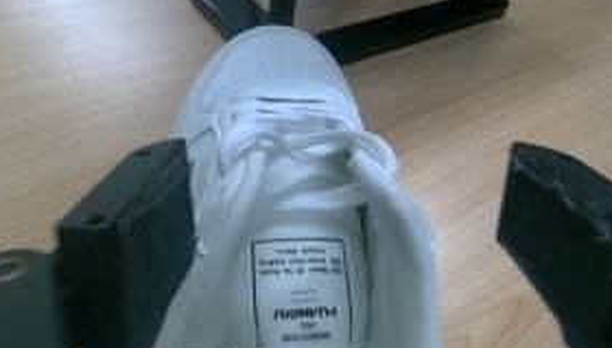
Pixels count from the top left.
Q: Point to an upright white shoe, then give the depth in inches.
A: (291, 250), 6.6 inches
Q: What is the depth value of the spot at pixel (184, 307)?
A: 4.5 inches
